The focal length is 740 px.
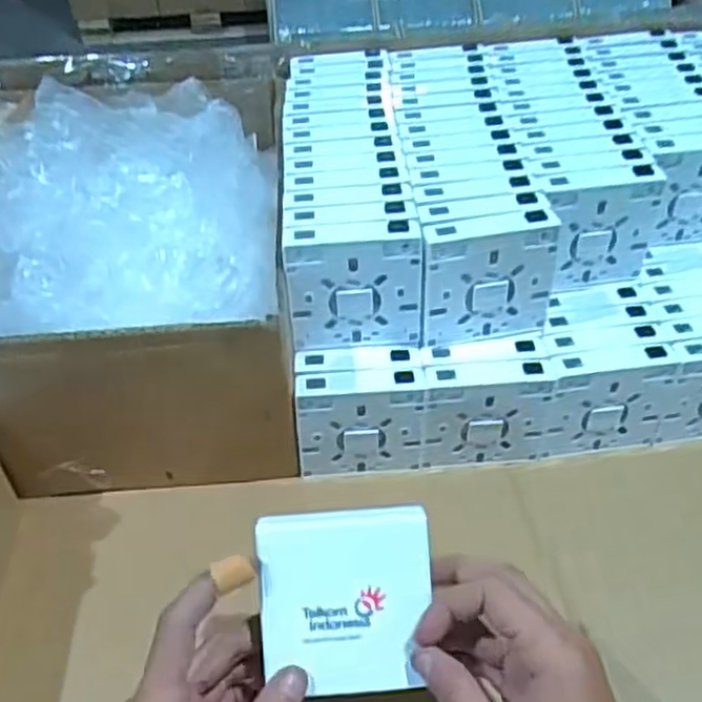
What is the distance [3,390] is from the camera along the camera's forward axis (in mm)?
462

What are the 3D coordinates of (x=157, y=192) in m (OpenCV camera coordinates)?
(-0.148, -0.121, 0.566)

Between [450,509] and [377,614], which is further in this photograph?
[450,509]

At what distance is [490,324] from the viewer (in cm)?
50.5

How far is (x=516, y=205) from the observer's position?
47.7 cm

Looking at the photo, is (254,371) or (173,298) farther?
(173,298)

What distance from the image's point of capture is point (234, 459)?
51.9 centimetres

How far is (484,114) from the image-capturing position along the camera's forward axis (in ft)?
1.843

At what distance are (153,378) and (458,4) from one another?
251.4 cm

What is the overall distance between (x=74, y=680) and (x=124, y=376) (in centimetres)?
18.1

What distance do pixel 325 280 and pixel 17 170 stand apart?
227 mm

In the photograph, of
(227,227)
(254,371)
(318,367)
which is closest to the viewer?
(254,371)

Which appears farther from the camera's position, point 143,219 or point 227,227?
point 227,227

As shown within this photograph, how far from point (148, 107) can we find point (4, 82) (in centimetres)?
13.1

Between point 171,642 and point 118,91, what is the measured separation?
47.0 centimetres

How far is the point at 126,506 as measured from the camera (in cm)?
51.4

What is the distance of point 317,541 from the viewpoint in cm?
37.0

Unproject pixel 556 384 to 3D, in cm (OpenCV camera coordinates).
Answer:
(13.6, 2.2, 49.1)

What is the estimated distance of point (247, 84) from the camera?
0.649m

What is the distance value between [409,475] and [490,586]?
7.39 inches

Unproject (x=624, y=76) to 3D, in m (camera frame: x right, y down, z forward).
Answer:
(0.226, -0.226, 0.610)

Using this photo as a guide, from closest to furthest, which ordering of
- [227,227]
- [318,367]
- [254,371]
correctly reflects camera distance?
[254,371] < [318,367] < [227,227]

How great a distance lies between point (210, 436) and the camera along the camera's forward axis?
0.502m
